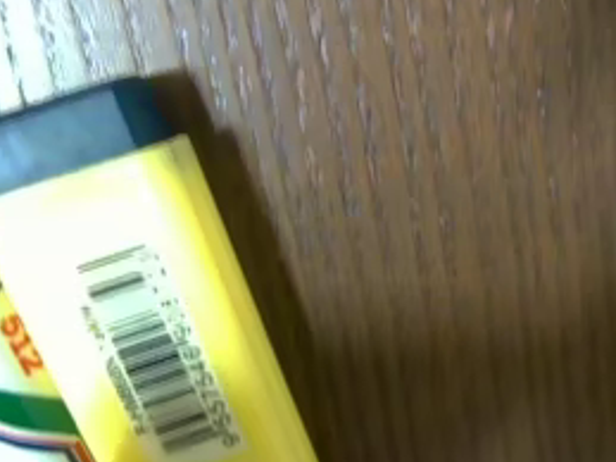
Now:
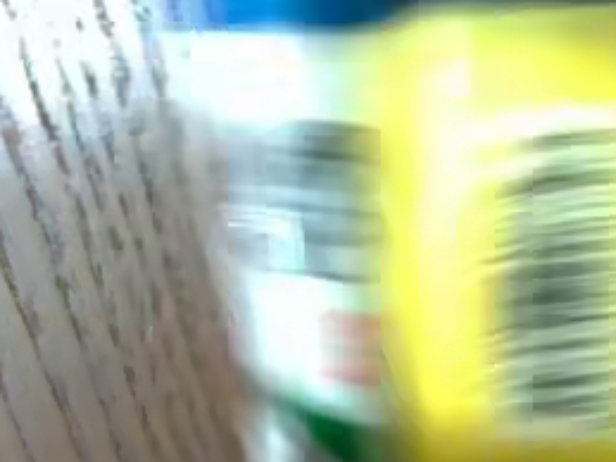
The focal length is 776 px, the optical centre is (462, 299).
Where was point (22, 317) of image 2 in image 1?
out of view
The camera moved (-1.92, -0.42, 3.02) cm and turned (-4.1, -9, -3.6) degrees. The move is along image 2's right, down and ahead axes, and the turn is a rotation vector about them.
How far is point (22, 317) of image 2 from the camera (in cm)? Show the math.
In image 1: out of view, so can't triangulate
Depth by eye ≈ 8.5 cm
